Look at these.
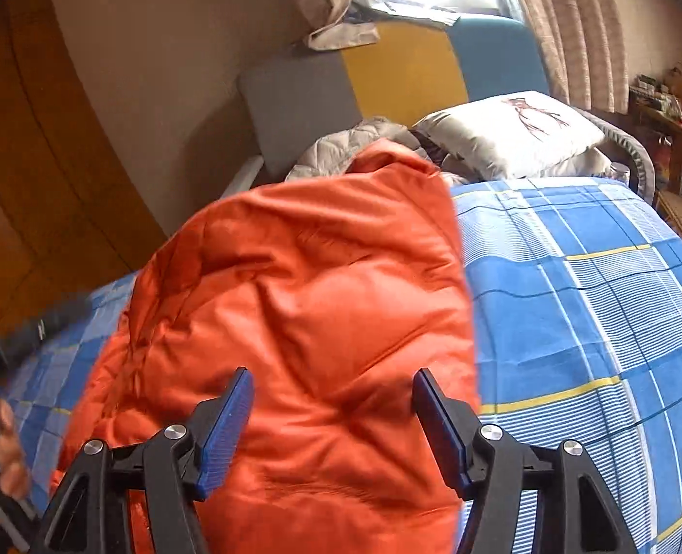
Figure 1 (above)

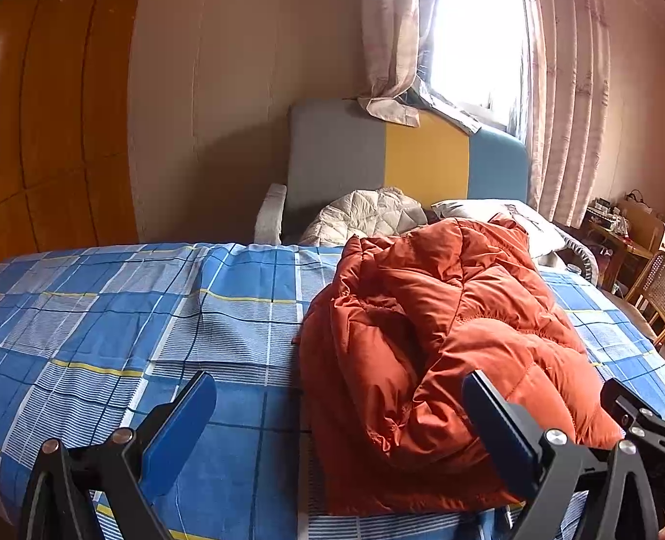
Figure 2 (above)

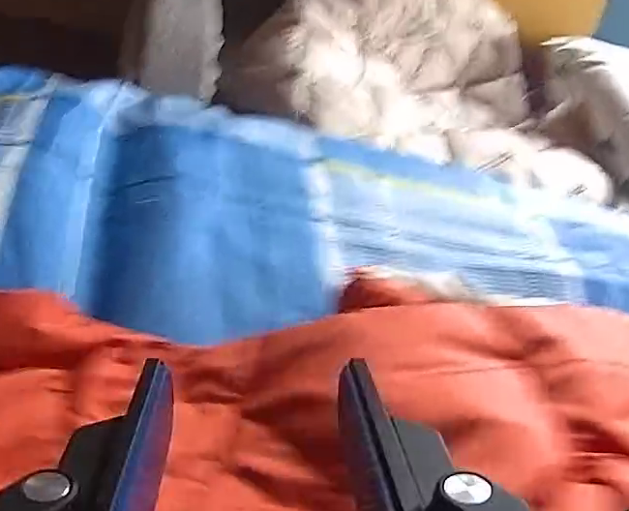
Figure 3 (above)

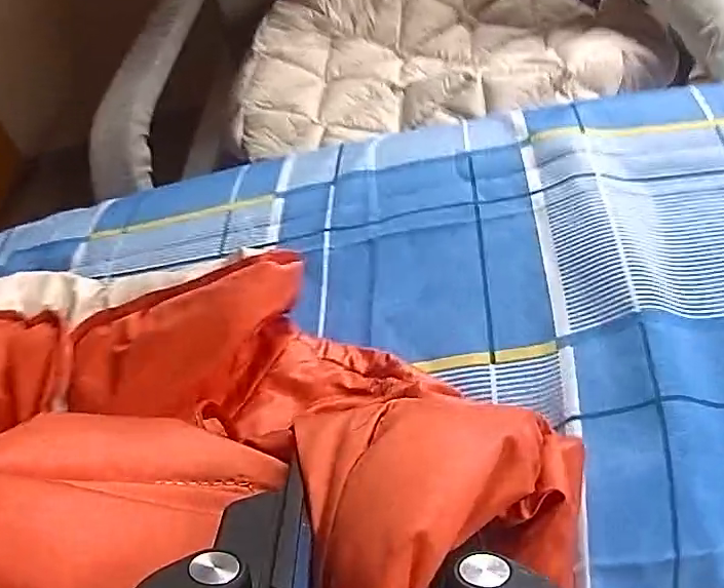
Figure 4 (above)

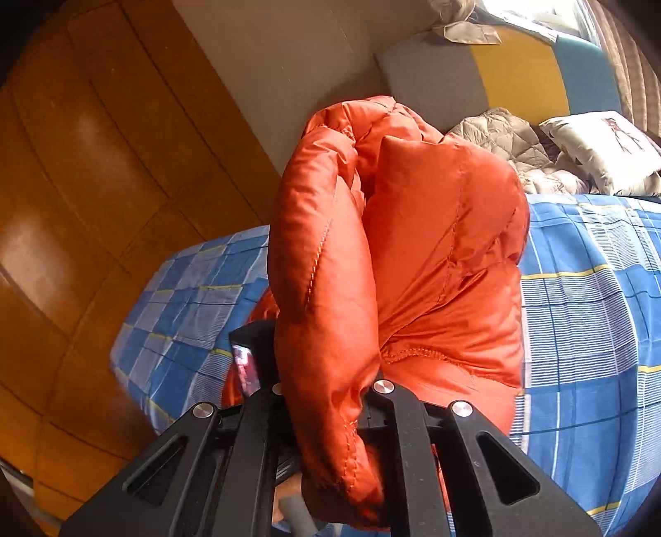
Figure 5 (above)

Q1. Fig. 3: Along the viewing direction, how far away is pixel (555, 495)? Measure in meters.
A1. 0.14

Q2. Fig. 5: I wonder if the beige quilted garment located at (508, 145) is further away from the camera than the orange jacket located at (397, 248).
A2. yes

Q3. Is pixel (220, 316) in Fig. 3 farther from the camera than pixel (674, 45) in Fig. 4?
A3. no

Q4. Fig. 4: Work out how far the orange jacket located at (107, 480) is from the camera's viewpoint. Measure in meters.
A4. 0.15

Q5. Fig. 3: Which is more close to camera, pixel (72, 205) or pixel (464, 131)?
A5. pixel (72, 205)

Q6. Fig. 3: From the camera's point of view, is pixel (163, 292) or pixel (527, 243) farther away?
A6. pixel (527, 243)

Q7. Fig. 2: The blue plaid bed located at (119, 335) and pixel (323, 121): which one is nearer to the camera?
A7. blue plaid bed located at (119, 335)

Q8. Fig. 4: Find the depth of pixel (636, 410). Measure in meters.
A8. 0.27

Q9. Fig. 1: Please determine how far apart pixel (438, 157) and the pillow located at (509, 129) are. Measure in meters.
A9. 0.24

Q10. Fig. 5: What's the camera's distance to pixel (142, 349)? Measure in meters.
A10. 0.58

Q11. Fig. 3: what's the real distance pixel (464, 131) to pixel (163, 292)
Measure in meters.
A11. 0.57

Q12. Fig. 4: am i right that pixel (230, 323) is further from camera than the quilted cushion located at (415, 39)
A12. no

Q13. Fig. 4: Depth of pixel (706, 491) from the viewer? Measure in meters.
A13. 0.23

